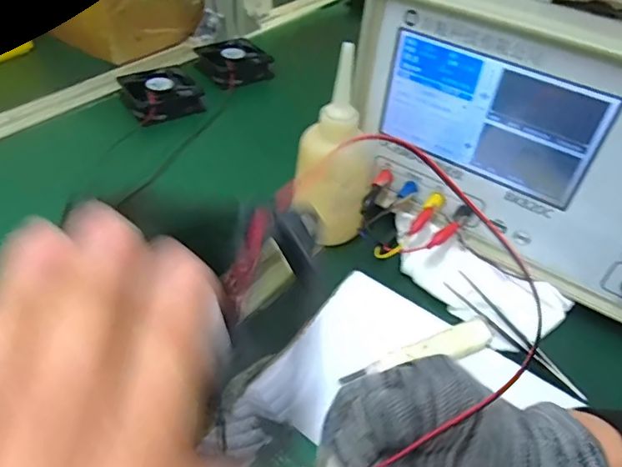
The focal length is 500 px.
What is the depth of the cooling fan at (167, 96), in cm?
59.1
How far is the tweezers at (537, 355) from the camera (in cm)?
37.1
